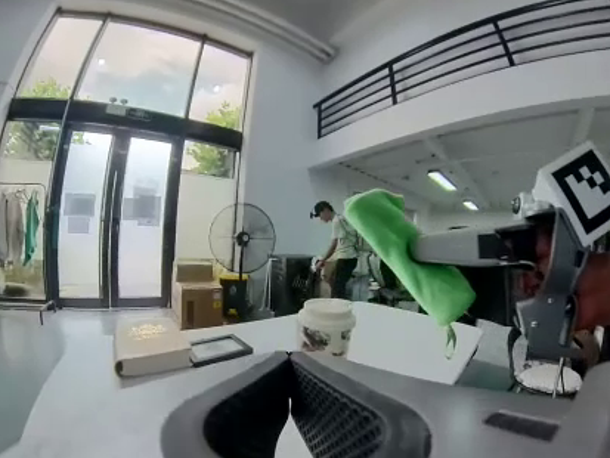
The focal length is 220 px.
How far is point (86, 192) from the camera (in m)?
2.25
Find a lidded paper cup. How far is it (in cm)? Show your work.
Location: (325, 325)
Edges: (299, 317), (352, 331)
Apparent span = √((352 − 299)² + (331 − 317)²) = 55 px
Physical span ≈ 8.0 cm
Distance = focal length × physical span ÷ apparent span = 220 × 8.0 ÷ 55 = 32.0 cm
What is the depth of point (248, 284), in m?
3.06
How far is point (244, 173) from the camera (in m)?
3.21
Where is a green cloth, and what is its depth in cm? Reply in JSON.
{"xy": [408, 256], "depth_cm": 18.8}
